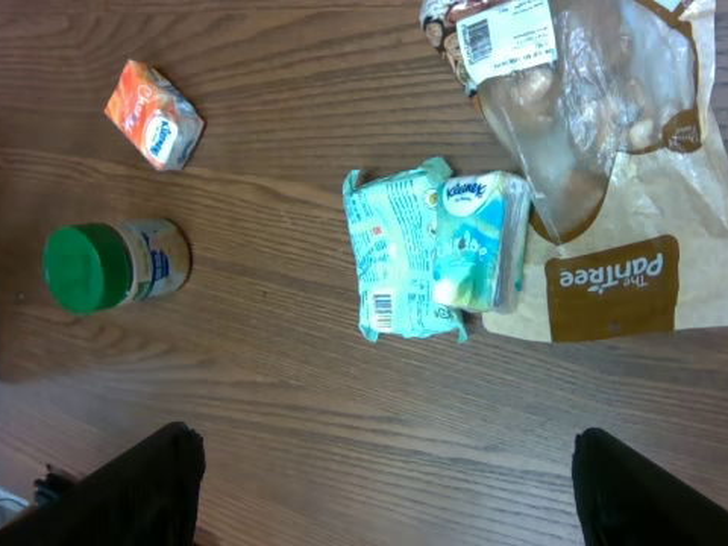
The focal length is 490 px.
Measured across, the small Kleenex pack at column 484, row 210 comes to 4.9 cm.
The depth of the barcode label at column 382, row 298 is 33.4 cm.
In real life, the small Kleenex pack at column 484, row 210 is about 7.4 cm long.
